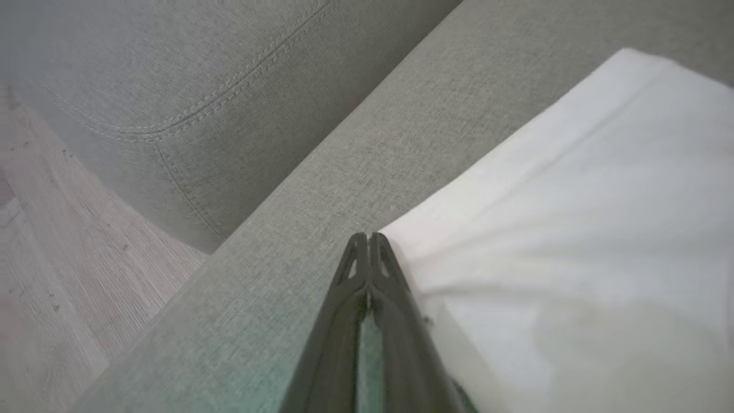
Euclidean the surface at (81, 143)–the surface at (124, 69) - 57 mm
the surface at (184, 26) distance from lens - 180 mm
camera range to the surface at (90, 89) - 171 mm
measured depth of the surface at (74, 82) - 172 mm
the surface at (124, 69) z distance from camera - 174 mm
d(the surface at (90, 89), the surface at (153, 88)) - 45 mm
the surface at (81, 143) depth (from camera) - 178 mm
the surface at (184, 26) distance from the surface at (74, 82) - 80 mm
